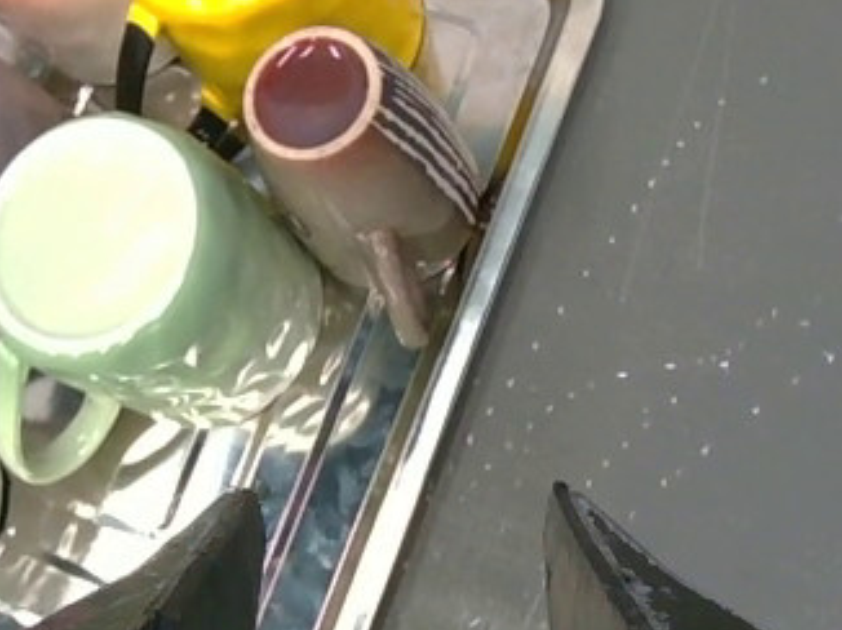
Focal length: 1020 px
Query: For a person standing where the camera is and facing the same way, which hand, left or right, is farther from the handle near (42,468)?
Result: Right.
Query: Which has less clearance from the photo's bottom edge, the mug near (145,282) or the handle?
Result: The handle.
